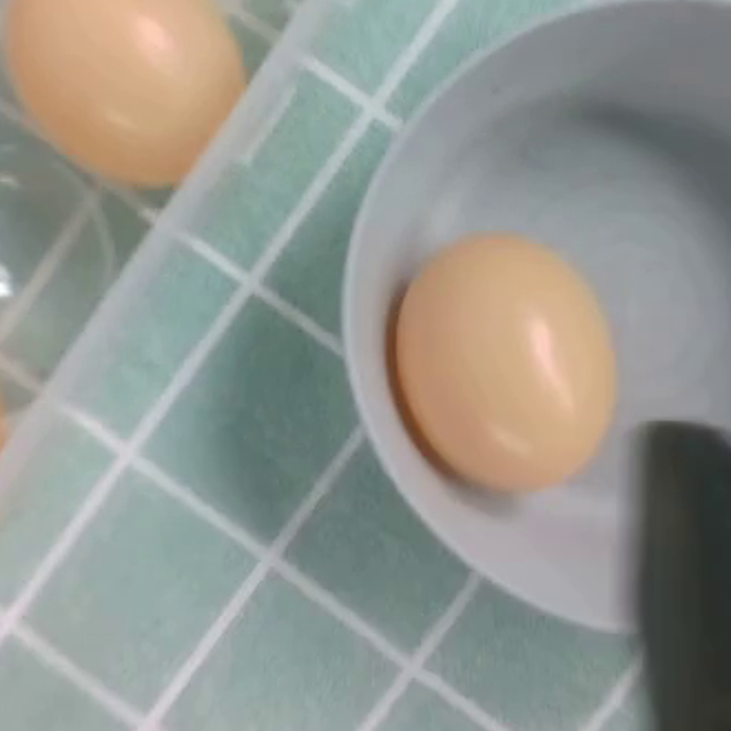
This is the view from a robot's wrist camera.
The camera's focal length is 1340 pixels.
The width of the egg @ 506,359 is 1.7 in.
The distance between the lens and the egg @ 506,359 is 10.1 in.
